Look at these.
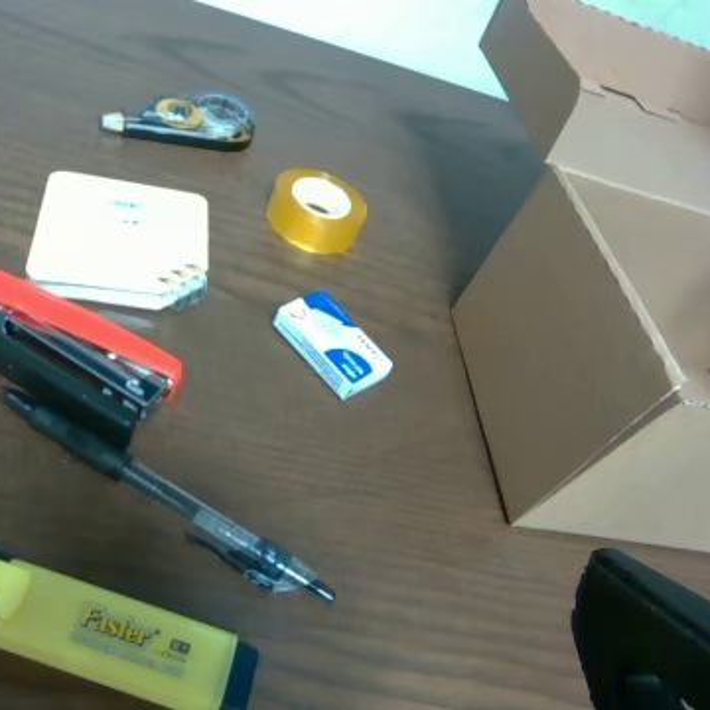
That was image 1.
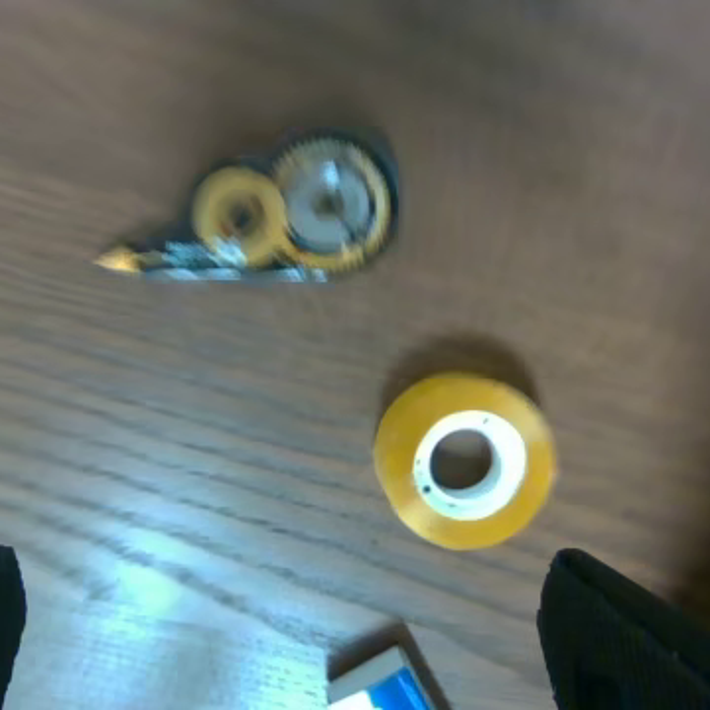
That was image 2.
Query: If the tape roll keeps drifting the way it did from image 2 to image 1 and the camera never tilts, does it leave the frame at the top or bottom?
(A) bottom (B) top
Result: B
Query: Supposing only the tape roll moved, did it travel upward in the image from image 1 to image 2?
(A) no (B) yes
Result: A
